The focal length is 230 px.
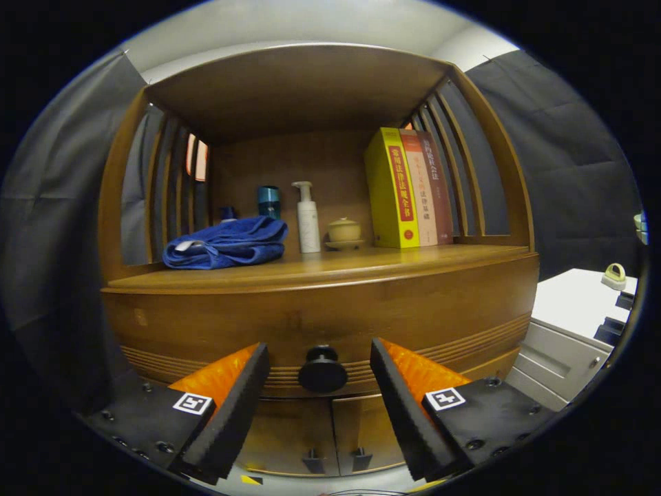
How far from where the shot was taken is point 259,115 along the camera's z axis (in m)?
0.495

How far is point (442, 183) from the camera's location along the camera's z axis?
45.2cm

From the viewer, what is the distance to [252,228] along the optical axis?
1.258 ft

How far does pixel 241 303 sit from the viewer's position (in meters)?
0.184

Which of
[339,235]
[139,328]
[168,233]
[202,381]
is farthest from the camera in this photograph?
[339,235]

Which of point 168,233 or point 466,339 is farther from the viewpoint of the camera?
point 168,233

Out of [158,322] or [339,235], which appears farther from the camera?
[339,235]

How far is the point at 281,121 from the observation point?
555 millimetres

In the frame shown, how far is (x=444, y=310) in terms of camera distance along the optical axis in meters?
0.198

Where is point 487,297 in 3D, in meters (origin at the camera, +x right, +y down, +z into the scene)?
(0.178, 0.061, 0.204)

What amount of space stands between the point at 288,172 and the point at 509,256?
23.92 inches

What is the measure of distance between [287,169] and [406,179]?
0.360 metres

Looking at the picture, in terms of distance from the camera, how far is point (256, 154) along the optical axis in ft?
2.040

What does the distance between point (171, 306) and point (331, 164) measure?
60.8cm

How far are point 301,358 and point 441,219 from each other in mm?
426

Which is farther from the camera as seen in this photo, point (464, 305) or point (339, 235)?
point (339, 235)

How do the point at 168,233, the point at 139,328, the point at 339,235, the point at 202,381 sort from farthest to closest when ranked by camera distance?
the point at 339,235 → the point at 168,233 → the point at 139,328 → the point at 202,381

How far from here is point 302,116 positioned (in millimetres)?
536

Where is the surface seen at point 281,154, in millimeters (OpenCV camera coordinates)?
(-145, -330, 629)

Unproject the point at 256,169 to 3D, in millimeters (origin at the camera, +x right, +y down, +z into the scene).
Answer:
(-222, -278, 626)

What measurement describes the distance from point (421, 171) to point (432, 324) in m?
0.393

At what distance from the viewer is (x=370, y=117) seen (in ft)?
1.868

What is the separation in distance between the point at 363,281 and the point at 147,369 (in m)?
0.297
